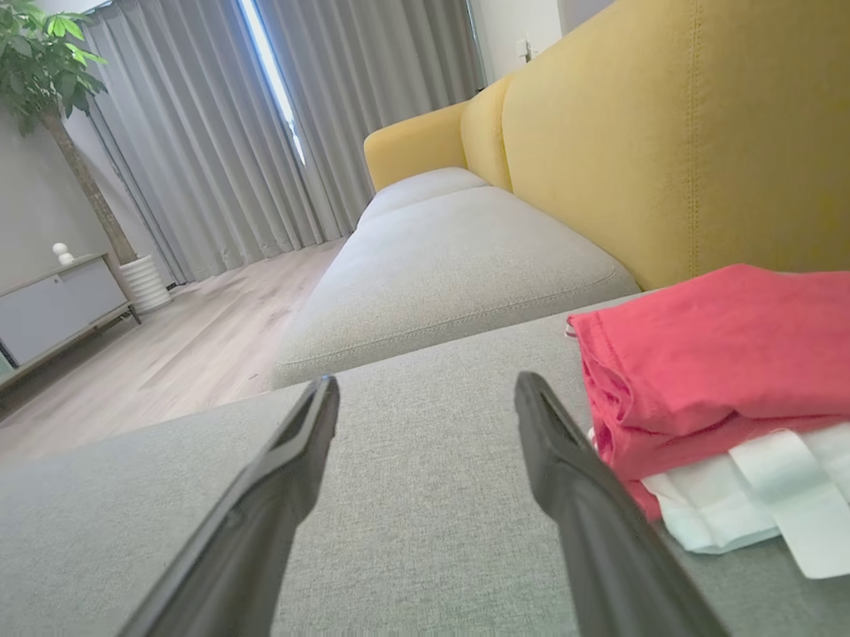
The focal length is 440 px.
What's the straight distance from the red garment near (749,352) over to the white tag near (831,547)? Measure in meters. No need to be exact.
0.09 meters
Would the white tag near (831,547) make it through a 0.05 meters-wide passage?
yep
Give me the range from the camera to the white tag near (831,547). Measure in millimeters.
153 millimeters
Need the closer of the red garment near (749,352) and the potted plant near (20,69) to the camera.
the red garment
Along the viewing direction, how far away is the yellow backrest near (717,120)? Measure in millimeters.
451 millimeters
